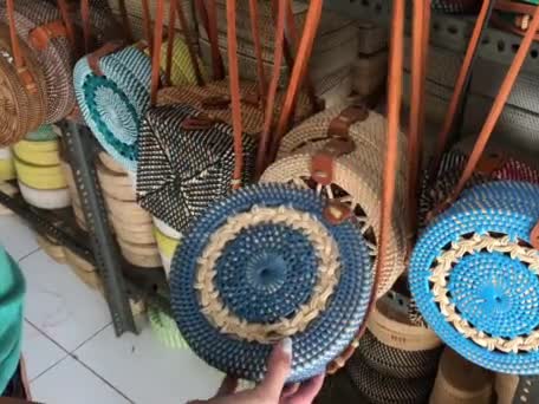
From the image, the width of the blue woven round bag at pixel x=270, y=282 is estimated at 19.9 cm.
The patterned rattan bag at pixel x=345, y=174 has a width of 18.8 cm.
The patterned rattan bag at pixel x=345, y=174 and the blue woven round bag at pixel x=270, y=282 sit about 13.5 cm from each other.
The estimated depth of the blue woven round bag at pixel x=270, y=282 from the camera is 100.7 cm.
